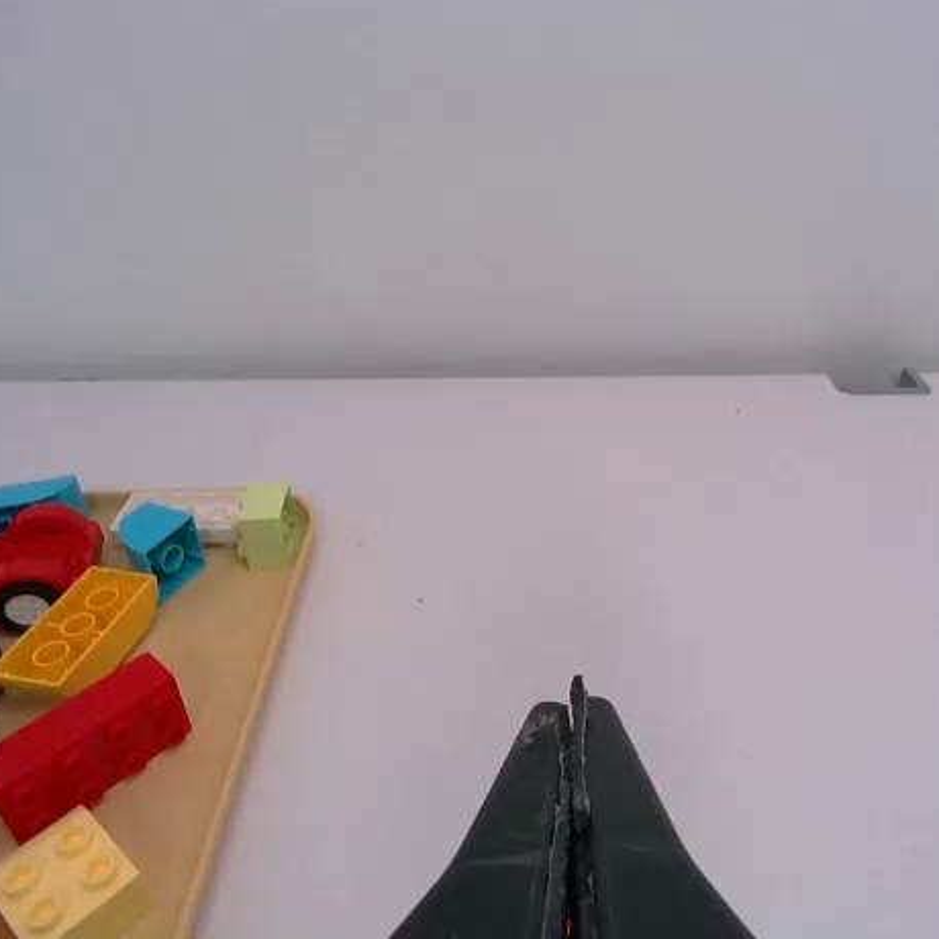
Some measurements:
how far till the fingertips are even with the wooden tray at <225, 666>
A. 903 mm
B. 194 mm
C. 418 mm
B.
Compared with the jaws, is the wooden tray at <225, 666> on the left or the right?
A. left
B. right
A.
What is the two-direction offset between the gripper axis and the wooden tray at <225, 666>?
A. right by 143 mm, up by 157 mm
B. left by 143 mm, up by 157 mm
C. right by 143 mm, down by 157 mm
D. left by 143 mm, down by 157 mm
D.
